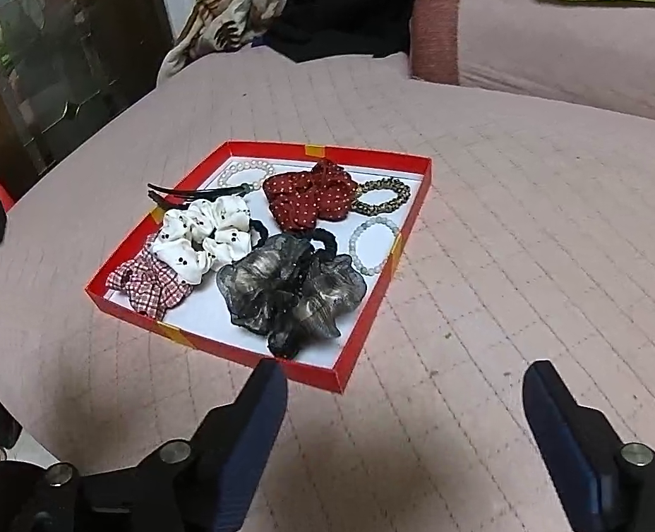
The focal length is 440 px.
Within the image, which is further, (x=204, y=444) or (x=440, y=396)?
(x=440, y=396)

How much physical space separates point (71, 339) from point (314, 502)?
27.9cm

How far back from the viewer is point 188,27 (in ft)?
2.807

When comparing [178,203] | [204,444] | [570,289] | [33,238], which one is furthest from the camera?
[33,238]

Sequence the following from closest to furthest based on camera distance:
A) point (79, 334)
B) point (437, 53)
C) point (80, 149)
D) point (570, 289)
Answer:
point (570, 289)
point (79, 334)
point (437, 53)
point (80, 149)

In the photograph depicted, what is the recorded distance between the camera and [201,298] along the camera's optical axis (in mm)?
362

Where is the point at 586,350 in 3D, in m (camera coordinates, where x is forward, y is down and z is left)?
(0.267, 0.063, -0.183)

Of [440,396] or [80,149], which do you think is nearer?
[440,396]

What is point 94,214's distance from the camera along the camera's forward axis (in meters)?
0.518

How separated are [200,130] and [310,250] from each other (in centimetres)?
40.9

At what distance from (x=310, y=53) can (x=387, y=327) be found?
614 millimetres

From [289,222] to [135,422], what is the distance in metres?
0.215

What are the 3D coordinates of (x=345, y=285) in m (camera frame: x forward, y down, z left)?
(0.283, 0.013, -0.012)

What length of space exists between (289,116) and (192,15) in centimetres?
49.5

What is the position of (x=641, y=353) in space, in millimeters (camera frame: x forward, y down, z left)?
(251, 68, -227)

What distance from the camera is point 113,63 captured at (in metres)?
1.044

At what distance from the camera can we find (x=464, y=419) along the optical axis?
0.822 feet

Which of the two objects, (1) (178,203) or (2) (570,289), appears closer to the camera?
(2) (570,289)

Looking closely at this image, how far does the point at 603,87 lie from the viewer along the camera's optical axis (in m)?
0.518

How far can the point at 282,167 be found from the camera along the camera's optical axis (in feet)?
1.633

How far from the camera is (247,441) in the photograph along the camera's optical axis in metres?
0.088

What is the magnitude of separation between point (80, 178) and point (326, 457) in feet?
1.978

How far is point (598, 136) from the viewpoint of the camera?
0.456 metres
